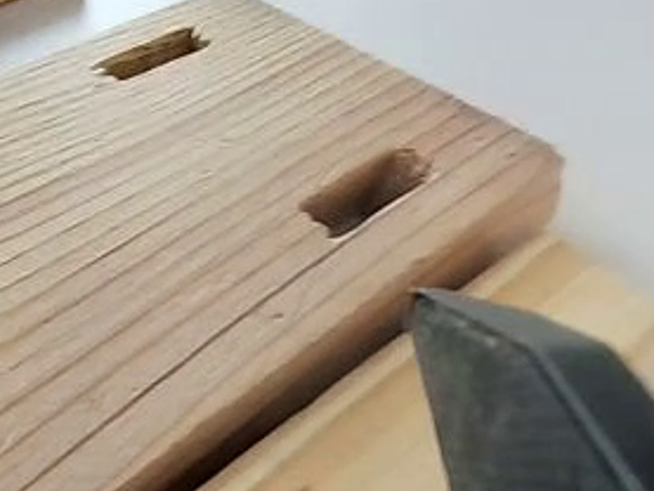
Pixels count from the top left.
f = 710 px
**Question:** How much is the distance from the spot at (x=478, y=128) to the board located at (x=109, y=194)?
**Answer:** roughly 10.1cm

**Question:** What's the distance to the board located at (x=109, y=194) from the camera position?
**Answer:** roughly 17.3cm

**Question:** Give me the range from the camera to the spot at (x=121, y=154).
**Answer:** roughly 18.5cm

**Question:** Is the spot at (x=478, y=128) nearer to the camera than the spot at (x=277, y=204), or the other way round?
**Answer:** the spot at (x=277, y=204)

